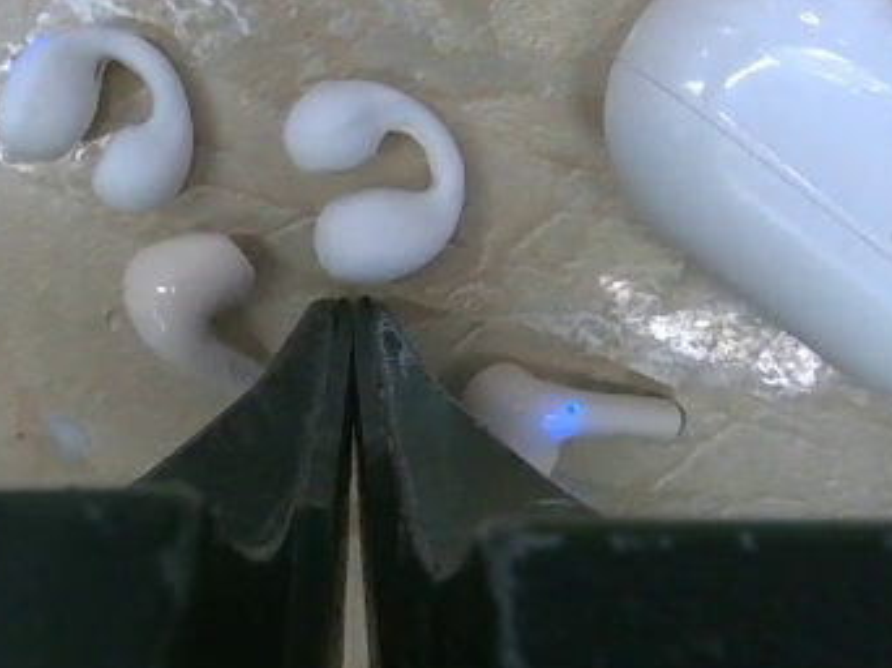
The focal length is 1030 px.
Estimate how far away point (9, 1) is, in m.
0.147
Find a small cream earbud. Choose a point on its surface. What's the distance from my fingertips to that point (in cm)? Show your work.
Where the fingertips would meet: at (352, 324), depth: about 14.9 cm
Small cream earbud: at (379, 236), depth: about 13.5 cm
Ahead = object depth - fingertip depth = 13.5 - 14.9 = -1.4 cm
Right of the fingertips: about 0.4 cm
Down from the fingertips: about -1.3 cm
Total distance = sqrt(ahead^2 + right^2 + down^2) = sqrt((-1.4)^2 + 0.4^2 + (-1.3)^2) = 2.0 cm
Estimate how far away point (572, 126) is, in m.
0.142
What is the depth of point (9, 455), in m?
0.163
